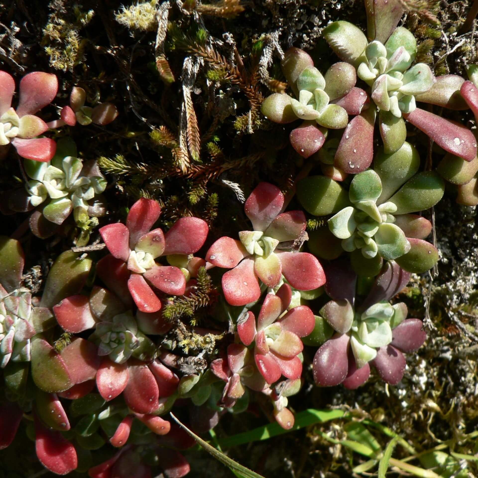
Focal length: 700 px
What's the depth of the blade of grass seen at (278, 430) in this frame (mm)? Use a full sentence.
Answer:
The blade of grass seen at (278, 430) appears at a camera distance of 236mm.
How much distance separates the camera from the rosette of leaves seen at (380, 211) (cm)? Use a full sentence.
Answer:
The camera sees the rosette of leaves seen at (380, 211) at a depth of 20.4cm.
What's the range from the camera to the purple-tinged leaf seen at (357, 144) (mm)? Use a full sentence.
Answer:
The purple-tinged leaf seen at (357, 144) sits 195mm from the camera.
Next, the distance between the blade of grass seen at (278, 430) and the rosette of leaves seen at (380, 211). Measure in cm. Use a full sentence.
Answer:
As the crow flies, the blade of grass seen at (278, 430) to the rosette of leaves seen at (380, 211) is 8.3cm.
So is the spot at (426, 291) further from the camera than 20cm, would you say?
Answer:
yes
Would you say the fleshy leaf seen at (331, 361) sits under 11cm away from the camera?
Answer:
no
